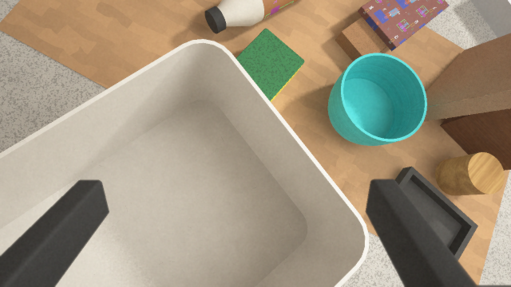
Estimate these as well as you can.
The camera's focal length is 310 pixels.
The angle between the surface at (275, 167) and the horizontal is 90°.
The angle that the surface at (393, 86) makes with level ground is 79°.
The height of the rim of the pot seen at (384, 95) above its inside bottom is 5 cm.
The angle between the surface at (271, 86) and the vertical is 90°.
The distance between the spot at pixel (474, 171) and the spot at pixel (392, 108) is 12 cm.
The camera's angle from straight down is 15°.
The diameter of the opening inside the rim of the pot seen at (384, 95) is 11 cm.
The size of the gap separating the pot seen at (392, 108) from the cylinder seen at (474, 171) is 8 cm.
